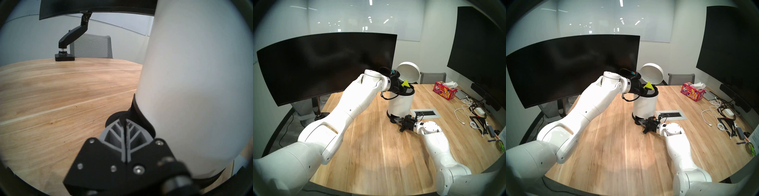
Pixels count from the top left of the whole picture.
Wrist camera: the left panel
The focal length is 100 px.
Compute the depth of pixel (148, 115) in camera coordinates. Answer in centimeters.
Looks like 8.9 centimeters.
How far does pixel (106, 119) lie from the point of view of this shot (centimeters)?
That's 15.1 centimeters.
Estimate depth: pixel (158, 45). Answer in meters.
Maybe 0.075 meters.
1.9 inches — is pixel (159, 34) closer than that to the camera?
nope
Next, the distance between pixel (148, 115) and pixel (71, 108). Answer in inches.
They're about 5.2 inches apart.
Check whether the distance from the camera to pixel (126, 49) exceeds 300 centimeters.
nope
